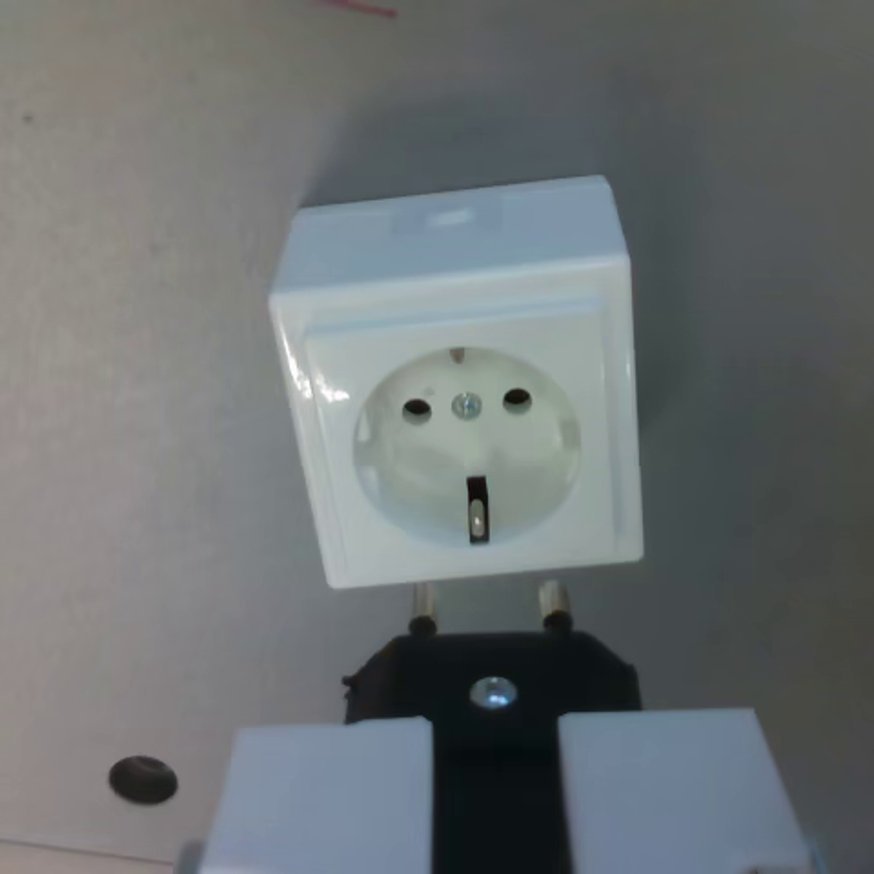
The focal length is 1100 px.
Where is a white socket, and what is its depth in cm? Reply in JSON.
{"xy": [457, 354], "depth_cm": 18.5}
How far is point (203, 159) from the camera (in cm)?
21.3
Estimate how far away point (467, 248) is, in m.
0.186
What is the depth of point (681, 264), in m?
0.224
